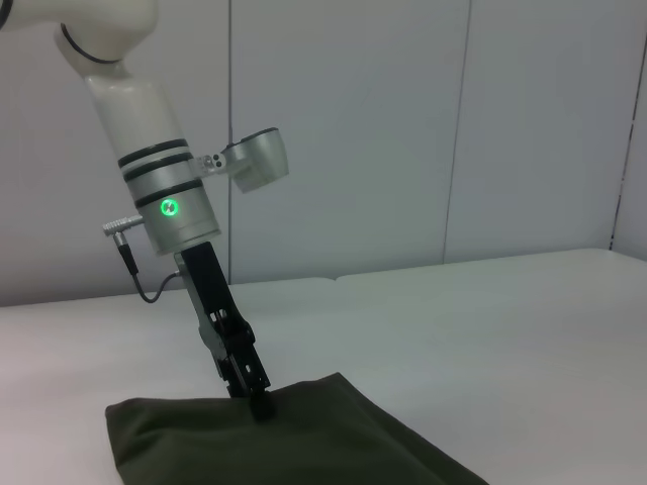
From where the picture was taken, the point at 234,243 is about 927 mm away.
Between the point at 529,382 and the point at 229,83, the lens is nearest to the point at 529,382.
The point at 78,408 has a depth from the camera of 557 mm.
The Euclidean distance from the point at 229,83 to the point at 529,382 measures 551 mm.
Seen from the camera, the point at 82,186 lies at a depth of 822 mm.
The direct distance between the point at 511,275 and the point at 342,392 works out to 532 mm.
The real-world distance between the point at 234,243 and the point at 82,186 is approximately 225 mm.
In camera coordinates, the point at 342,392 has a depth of 573 mm.
